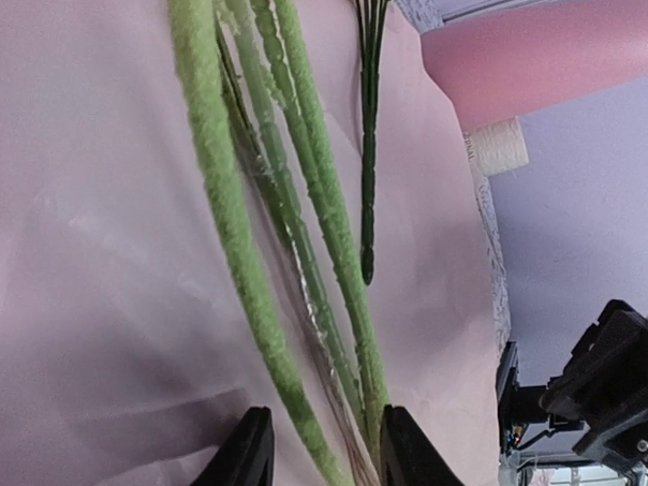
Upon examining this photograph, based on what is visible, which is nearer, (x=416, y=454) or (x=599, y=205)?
(x=416, y=454)

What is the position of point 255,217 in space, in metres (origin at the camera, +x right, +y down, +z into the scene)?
(-0.020, -0.007, 0.105)

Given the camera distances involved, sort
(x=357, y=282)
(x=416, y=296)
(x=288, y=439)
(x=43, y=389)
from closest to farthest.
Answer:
(x=43, y=389), (x=288, y=439), (x=357, y=282), (x=416, y=296)

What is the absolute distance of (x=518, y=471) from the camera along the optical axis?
0.622 meters

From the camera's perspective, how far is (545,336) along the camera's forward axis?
651 mm

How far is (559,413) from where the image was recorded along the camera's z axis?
0.144m

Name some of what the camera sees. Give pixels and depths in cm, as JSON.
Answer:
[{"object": "stems", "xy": [308, 306], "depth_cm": 11.6}, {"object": "thin dark stem", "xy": [367, 145], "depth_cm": 17.0}]

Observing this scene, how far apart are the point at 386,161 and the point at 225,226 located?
0.125 meters

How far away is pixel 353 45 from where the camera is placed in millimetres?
171

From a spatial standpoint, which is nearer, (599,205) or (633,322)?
(633,322)

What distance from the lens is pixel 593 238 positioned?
1.941 feet

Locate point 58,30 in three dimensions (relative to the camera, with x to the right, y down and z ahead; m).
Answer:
(-0.063, -0.050, 0.061)

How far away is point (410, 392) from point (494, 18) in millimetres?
348

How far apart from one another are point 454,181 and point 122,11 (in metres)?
0.297

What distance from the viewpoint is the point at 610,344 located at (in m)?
0.138

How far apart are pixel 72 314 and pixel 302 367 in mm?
73

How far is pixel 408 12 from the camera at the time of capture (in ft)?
1.256

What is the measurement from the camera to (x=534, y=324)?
0.663 metres
